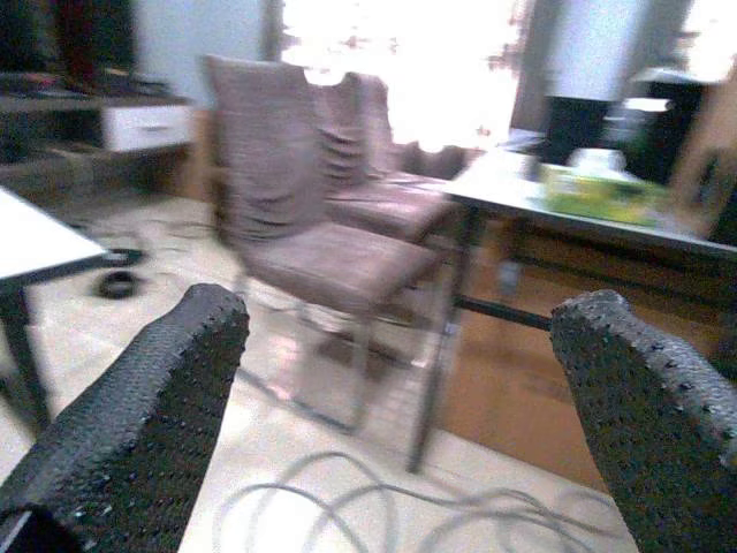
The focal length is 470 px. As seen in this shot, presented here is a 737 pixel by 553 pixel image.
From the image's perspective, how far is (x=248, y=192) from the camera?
3.807ft

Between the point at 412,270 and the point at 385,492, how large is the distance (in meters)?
0.53

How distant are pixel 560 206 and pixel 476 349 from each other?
0.41 meters

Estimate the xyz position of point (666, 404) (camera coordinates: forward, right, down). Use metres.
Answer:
(0.067, 0.043, 0.020)

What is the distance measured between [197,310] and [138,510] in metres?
0.03

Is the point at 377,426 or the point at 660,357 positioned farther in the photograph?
the point at 377,426

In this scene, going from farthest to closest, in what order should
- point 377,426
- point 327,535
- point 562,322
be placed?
point 377,426
point 327,535
point 562,322

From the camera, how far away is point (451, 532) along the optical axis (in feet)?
3.18

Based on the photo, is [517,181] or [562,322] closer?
[562,322]

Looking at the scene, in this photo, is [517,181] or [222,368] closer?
[222,368]

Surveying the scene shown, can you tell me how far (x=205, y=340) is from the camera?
0.255 ft

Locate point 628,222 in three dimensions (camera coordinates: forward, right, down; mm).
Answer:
(819, 457, -83)

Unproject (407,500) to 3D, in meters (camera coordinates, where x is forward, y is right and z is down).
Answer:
(1.026, 0.084, 0.508)

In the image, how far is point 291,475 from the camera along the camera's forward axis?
1.05 meters

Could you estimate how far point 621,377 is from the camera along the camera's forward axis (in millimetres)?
78

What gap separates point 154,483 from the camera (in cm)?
6.4

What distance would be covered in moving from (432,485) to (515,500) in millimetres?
189

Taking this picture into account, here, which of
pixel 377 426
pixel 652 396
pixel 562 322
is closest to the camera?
pixel 652 396

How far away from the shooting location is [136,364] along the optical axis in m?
0.07

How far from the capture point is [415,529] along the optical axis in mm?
966

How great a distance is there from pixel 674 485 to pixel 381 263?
3.597 feet

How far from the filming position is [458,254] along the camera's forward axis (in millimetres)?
894

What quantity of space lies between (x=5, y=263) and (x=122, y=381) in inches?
17.98
